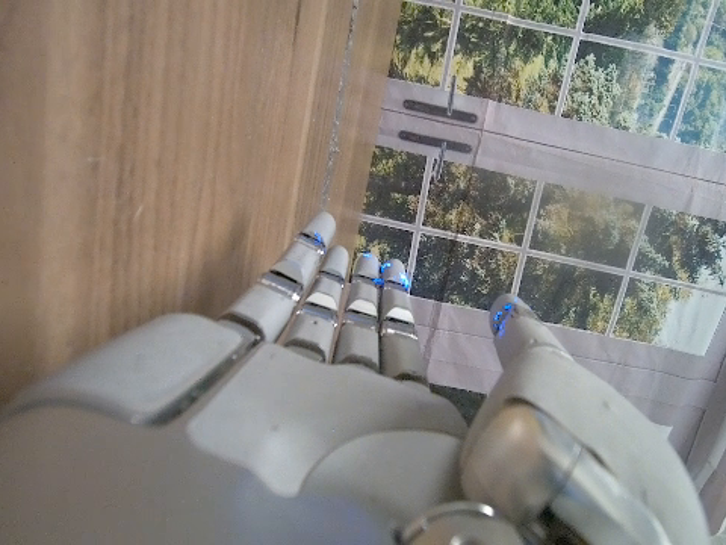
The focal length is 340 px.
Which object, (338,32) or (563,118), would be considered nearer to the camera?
(338,32)

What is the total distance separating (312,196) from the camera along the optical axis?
32.0cm

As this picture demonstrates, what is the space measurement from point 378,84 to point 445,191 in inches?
7.35

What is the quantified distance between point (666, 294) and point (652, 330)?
0.220 feet

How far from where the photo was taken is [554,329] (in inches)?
23.11

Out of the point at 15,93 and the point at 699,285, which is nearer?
the point at 15,93

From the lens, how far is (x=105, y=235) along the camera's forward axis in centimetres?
12.3

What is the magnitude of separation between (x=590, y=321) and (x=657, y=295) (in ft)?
0.413

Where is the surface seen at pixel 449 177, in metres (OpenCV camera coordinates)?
(0.154, -0.150, 0.572)

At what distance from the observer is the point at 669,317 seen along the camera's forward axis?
547 millimetres

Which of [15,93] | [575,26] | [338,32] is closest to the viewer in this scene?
[15,93]

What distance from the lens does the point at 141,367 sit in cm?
6.7

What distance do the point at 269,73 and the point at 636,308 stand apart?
679mm

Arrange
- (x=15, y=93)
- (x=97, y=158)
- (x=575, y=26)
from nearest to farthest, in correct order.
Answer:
(x=15, y=93) → (x=97, y=158) → (x=575, y=26)

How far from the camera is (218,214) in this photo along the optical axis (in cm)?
18.3

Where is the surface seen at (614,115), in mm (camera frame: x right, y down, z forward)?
(417, -240, 509)

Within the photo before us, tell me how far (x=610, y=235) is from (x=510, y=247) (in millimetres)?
177

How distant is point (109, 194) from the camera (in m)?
0.121

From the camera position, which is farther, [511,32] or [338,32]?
[511,32]

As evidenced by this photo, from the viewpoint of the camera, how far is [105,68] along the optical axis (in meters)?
0.112

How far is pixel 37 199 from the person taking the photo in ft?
0.334

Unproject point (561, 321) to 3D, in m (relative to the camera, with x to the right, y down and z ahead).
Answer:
(0.375, 0.085, 0.582)

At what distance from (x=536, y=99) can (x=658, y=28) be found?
20.6 centimetres
